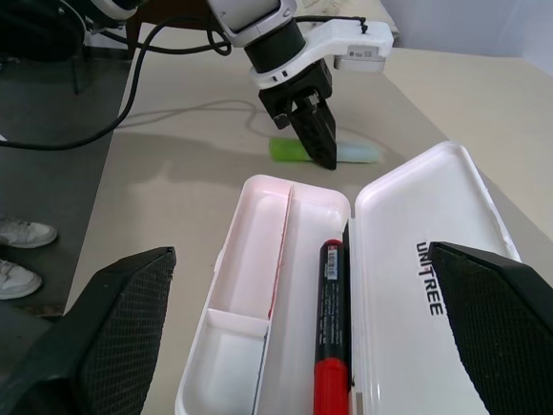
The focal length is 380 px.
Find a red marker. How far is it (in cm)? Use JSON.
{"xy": [331, 401], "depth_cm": 20.6}
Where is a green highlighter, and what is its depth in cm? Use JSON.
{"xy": [286, 150], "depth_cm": 38.0}
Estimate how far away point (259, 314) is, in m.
0.259
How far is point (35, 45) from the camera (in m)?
0.285
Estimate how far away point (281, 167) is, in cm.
38.0
